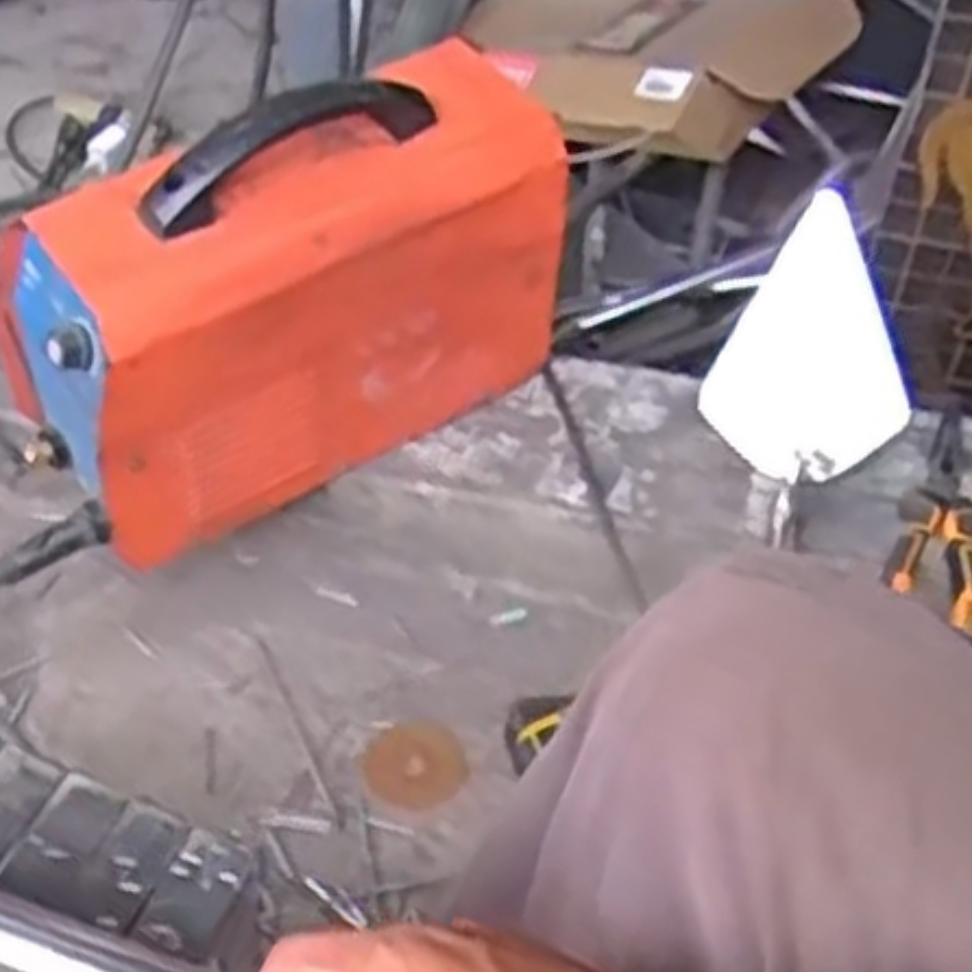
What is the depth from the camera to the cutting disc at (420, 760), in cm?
97.8
